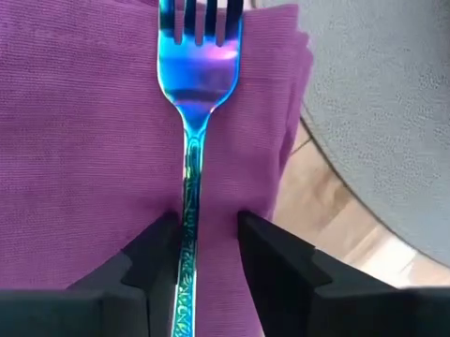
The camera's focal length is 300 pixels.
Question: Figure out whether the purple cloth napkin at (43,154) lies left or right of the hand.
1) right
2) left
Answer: 2)

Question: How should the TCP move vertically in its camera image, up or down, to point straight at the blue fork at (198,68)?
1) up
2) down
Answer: 1)

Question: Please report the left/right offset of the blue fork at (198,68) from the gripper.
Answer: Left: 0.5 cm

